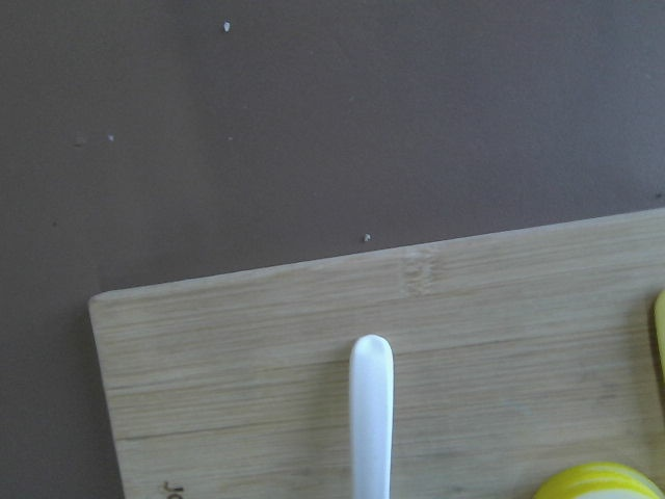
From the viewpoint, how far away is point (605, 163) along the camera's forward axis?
0.657 ft

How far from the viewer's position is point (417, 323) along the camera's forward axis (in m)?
0.195

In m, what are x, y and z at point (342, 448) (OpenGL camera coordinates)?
(0.004, -0.084, -0.201)

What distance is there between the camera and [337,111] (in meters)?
0.209

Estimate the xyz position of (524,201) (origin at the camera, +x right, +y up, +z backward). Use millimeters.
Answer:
(81, 20, -204)

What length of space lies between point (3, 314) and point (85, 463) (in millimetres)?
82

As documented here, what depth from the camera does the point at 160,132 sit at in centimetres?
21.7

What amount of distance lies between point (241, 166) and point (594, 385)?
0.172 meters

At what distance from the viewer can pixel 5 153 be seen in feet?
0.739

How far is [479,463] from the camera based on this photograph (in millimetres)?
196

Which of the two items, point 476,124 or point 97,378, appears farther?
point 97,378

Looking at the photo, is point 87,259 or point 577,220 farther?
point 87,259

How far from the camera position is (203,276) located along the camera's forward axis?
220mm

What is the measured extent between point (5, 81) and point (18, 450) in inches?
7.02

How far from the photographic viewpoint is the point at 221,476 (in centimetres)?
20.6

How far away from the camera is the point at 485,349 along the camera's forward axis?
192mm

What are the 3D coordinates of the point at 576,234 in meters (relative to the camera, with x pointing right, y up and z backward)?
(0.094, 0.005, -0.187)

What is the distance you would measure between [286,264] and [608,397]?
142 millimetres

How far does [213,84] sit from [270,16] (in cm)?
3.9

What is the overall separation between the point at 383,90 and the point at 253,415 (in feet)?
0.489

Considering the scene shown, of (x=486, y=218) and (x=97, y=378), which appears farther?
(x=97, y=378)
